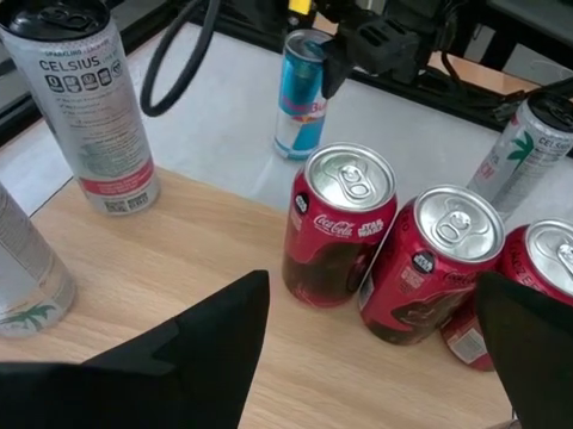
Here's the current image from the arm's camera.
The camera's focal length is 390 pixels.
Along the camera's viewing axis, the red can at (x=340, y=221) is 21.4 centimeters out.
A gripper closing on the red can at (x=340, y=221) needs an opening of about 5.7 centimeters.
